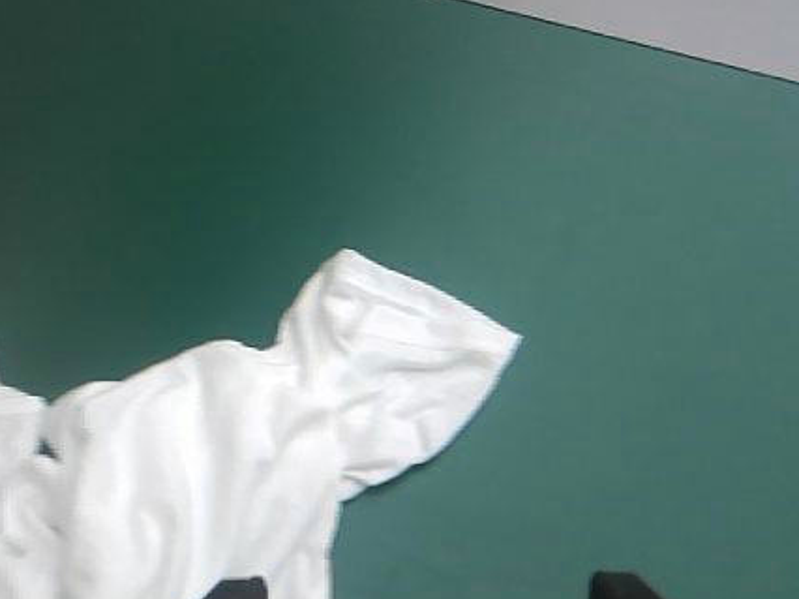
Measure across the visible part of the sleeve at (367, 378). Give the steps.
Real span: about 11.7 cm
Edges: (281, 325), (457, 433)
Span in pixels = sqrt((457 - 281)^2 + (433 - 325)^2) = 206 px
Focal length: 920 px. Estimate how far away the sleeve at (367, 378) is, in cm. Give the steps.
Distance from the camera = focal length * real span / span in pixels = 920 * 11.7 / 206 = 52.3 cm
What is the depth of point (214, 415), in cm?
49.2
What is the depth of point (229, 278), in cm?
53.7
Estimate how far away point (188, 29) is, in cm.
62.6
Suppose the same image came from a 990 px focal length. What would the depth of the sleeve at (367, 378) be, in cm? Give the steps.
Distance from the camera = focal length * real span / span in pixels = 990 * 11.7 / 206 = 56.2 cm
